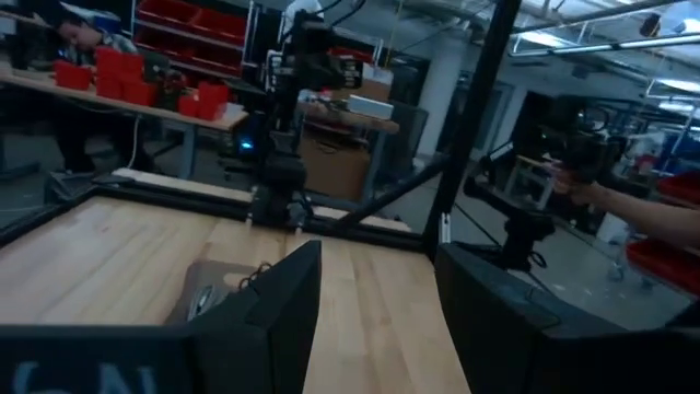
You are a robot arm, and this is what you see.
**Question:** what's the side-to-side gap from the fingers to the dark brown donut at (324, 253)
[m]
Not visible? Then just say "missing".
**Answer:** missing

